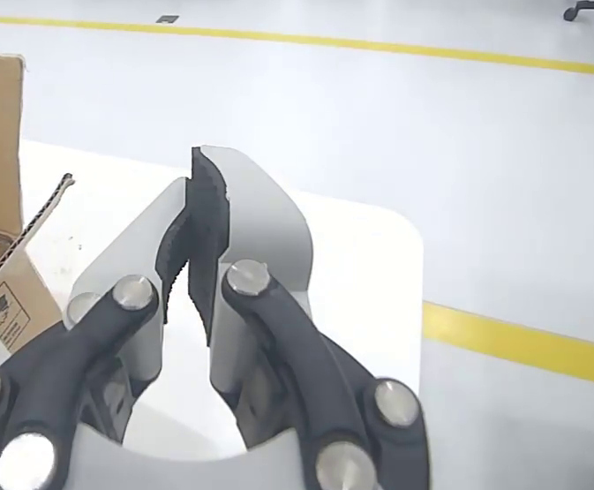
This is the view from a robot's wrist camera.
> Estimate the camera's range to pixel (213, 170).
Somewhere near 10.6 cm.
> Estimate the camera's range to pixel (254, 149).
Somewhere near 154.2 cm.
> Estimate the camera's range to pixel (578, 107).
Somewhere near 185.2 cm.
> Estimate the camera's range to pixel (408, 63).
Somewhere near 201.4 cm.
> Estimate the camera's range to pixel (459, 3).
Somewhere near 250.5 cm.
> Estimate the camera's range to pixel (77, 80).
Somewhere near 178.2 cm.
